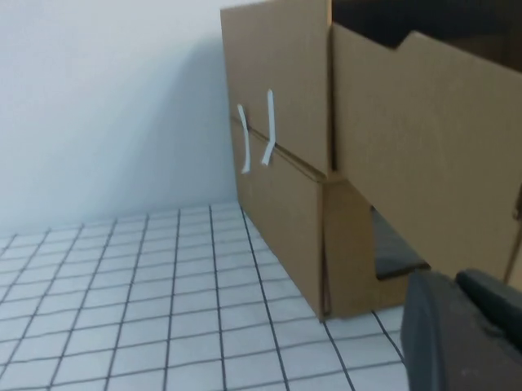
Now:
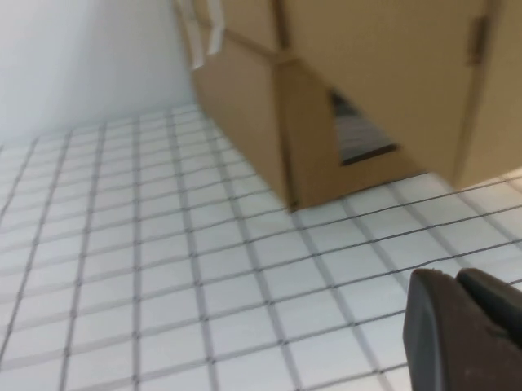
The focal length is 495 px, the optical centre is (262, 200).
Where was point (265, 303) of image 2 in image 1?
out of view
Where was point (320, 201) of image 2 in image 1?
[353, 313]
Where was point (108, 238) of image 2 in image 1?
[141, 331]
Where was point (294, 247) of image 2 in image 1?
[324, 359]
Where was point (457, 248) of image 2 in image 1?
hidden
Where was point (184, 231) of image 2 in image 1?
[216, 331]
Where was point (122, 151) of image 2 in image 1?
[163, 243]
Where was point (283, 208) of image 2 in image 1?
[314, 316]
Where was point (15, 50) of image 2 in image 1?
[78, 143]
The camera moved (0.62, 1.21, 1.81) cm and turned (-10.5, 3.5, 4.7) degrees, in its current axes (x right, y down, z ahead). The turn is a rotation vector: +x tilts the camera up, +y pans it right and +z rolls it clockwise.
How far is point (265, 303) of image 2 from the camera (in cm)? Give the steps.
Match in image 1: out of view, so can't triangulate
Estimated depth ≈ 36.4 cm
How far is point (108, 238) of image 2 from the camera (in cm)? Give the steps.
Match in image 1: (141, 331)
Lens distortion: small
Corrected for the turn = (141, 331) rotated by (10.5, -3.5, -4.7) degrees = (120, 249)
Disparity in x = 120 − 108 = 12 px
Pixels from centre = 120 − 262 = -142 px
Depth = (focal length × move right − pixels from centre × move ahead) ÷ disparity = (495 × 0.62 − (-142) × 1.81) ÷ 12 = (306.9 − (-257.02)) ÷ 12 = 563.92 ÷ 12 = 47.0 cm
